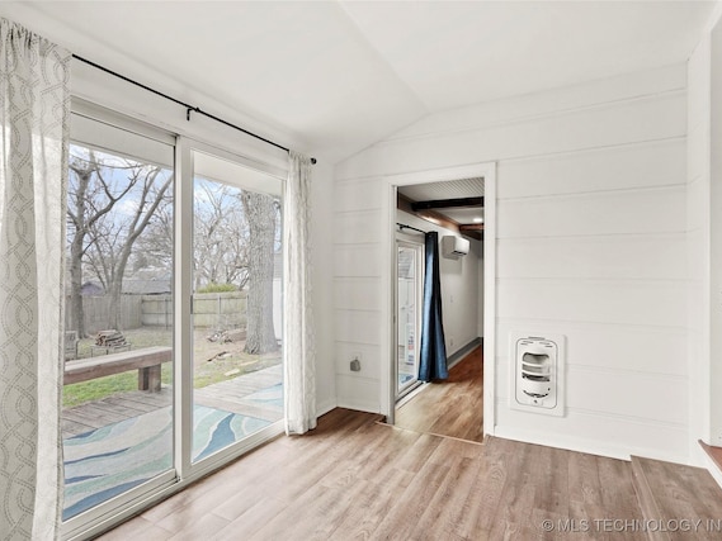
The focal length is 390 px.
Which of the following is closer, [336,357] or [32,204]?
[32,204]

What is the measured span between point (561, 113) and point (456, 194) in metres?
1.88

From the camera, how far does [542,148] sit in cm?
284

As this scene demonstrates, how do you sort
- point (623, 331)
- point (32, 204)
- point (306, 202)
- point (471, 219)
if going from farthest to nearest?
point (471, 219)
point (306, 202)
point (623, 331)
point (32, 204)

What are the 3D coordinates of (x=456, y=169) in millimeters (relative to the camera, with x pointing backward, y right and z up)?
(-3162, 769, 820)

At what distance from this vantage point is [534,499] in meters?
2.15

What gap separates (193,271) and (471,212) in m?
4.29

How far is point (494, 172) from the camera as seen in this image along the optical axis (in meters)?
2.99

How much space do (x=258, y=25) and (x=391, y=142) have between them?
166cm

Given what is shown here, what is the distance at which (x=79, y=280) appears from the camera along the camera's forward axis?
6.27 ft

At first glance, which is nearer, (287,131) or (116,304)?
(116,304)

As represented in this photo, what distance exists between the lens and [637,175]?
2.56 meters

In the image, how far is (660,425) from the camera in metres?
2.47

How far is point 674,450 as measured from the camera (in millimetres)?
2440

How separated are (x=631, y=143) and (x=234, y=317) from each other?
291 centimetres

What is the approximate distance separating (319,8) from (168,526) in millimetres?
2681

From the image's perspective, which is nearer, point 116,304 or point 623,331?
point 116,304

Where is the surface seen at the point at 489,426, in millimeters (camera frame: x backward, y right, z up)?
(-2977, 976, -1185)

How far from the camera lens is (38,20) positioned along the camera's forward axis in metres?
1.63

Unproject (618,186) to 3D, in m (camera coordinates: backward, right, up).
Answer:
(-2.60, 1.72, 0.56)

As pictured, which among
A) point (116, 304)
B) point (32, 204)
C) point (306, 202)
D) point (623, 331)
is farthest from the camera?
point (306, 202)

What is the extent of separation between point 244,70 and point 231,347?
5.72ft

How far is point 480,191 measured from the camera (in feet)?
14.7
